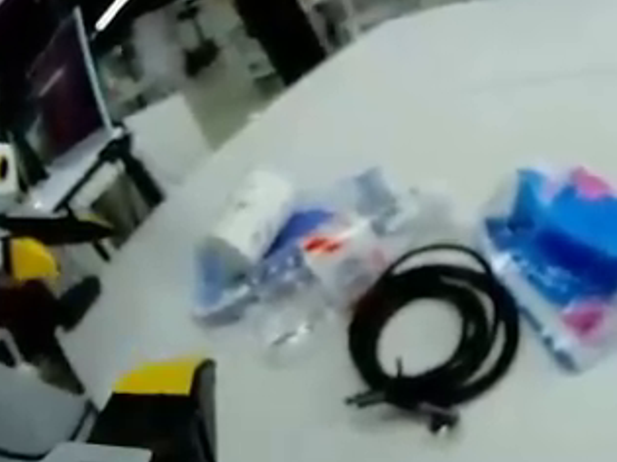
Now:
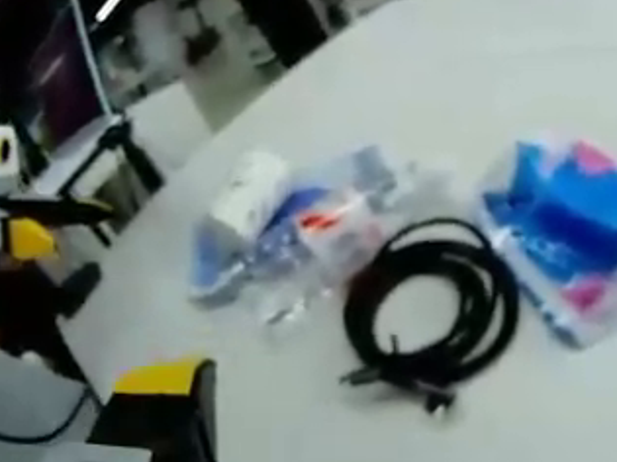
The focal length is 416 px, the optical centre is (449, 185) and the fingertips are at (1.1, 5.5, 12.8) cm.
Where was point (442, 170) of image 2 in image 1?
[443, 195]
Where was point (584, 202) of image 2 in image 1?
[583, 228]
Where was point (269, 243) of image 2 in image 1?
[274, 266]
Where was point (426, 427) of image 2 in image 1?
[428, 447]
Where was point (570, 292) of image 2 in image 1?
[570, 316]
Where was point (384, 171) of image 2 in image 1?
[387, 195]
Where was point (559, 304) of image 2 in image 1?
[558, 328]
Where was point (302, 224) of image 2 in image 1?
[306, 247]
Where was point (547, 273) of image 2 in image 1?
[547, 297]
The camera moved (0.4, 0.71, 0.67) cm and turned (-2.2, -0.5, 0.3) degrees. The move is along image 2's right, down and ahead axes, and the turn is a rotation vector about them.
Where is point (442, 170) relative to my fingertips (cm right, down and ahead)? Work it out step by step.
Match in image 1: (443, 195)
Lens distortion: small
Without the rotation = (443, 195) rotated by (2.2, 0.5, -0.3) degrees = (447, 179)
Shift in y = 179 − 170 = 9 px, too small to triangulate
Estimated depth ≈ 30.2 cm
Right of the camera = (x − centre x) × depth / focal length = (442 − 449) × 30.2 / 416 = -0.5 cm
Down from the camera = (y − centre y) × depth / focal length = (170 − 185) × 30.2 / 416 = -1.1 cm
Offset = (right, down, depth) − fingertips = (-0.5, -1.1, 30.2) − (1.1, 5.5, 12.8) = (-1.6, -6.6, 17.4) cm
Would the fingertips close on that exact spot? no
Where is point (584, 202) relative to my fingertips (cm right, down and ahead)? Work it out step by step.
Match in image 1: (583, 228)
Lens distortion: too large to triangulate
Estimated depth ≈ 24.7 cm
Right of the camera ≈ 8.4 cm
Down from the camera ≈ 1.1 cm
Offset = (right, down, depth) − fingertips = (8.4, 1.1, 24.7) − (1.1, 5.5, 12.8) = (7.3, -4.4, 11.9) cm
Would the fingertips close on that exact spot? no
